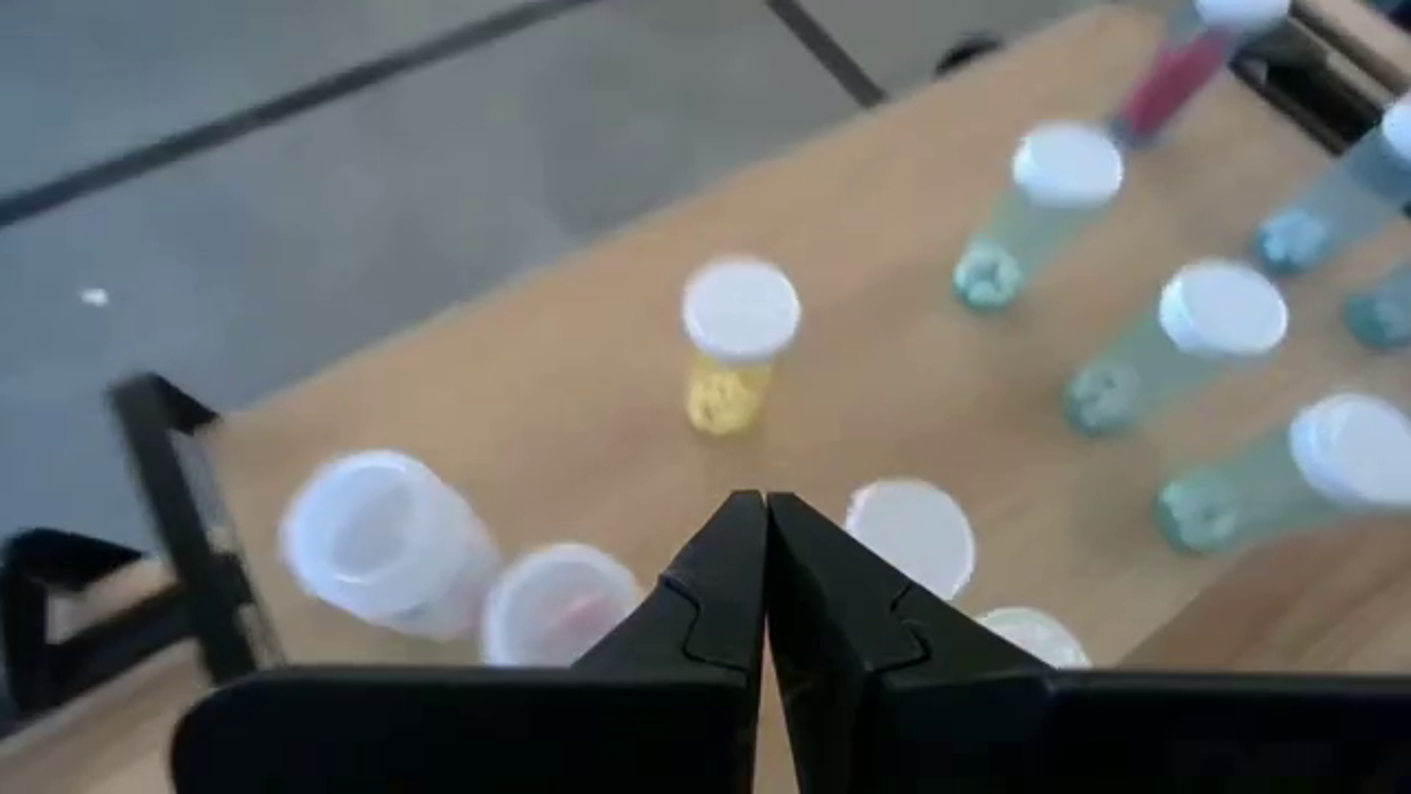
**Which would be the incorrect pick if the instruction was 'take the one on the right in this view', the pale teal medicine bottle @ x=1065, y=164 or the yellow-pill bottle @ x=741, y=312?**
The yellow-pill bottle.

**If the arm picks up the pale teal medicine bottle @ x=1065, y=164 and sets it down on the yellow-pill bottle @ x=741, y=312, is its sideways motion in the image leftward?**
Yes.

